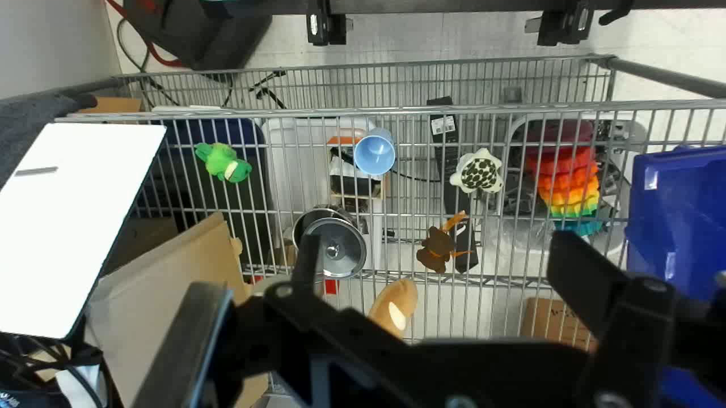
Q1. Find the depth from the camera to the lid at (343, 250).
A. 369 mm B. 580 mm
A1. B. 580 mm

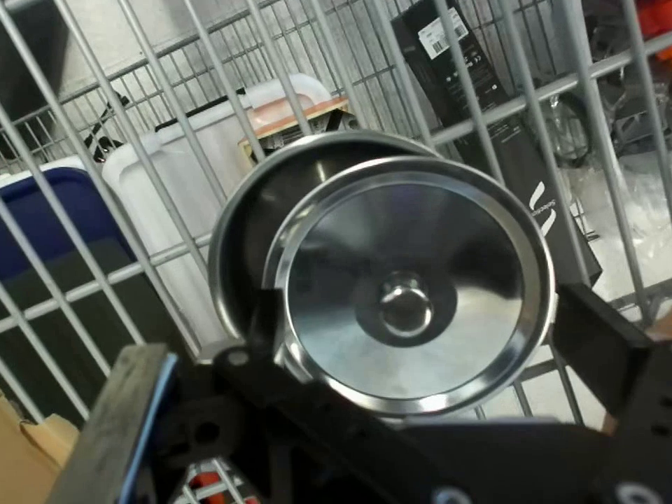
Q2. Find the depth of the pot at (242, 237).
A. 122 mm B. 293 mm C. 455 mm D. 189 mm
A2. D. 189 mm

